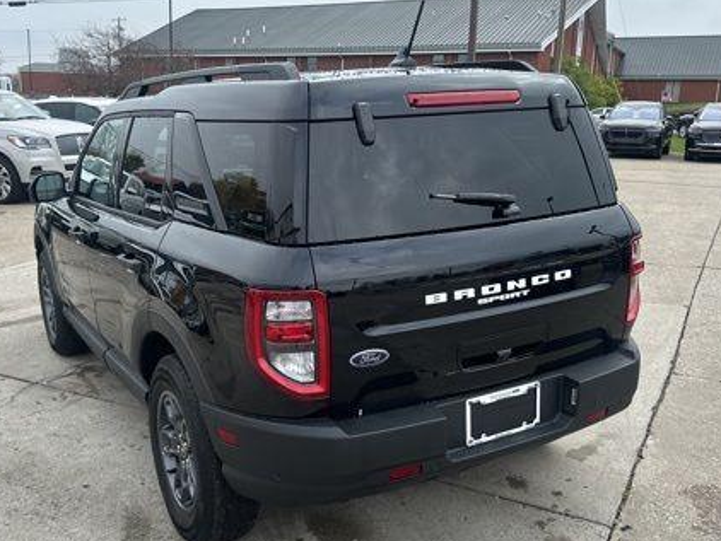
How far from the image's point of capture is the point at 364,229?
8.66ft

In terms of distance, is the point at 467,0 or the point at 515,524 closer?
the point at 515,524

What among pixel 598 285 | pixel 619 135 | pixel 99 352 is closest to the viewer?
pixel 598 285

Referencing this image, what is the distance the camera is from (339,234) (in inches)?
102

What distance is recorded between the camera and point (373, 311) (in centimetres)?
257

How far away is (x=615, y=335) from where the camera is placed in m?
3.34

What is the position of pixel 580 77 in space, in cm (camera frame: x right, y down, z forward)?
(987, -867, 3599)

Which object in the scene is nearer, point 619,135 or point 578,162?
point 578,162

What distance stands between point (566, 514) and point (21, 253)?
24.9 ft

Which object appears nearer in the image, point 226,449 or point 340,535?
point 226,449

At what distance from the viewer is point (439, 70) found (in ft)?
10.3

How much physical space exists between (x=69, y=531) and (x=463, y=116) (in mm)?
2417

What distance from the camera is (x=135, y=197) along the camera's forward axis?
3.63m

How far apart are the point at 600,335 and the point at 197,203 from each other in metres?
1.72

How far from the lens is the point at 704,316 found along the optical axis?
6.50 metres

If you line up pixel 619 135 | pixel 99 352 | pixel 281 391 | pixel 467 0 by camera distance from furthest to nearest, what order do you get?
pixel 467 0 → pixel 619 135 → pixel 99 352 → pixel 281 391

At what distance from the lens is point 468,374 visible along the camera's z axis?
2799 mm

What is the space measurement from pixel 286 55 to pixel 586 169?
49.2m

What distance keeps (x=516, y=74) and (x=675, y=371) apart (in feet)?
9.61

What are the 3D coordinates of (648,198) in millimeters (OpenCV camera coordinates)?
(4836, -1198, 13391)

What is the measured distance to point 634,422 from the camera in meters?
4.44

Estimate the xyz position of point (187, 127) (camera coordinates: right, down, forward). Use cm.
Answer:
(-70, -58, 317)

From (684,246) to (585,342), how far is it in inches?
270
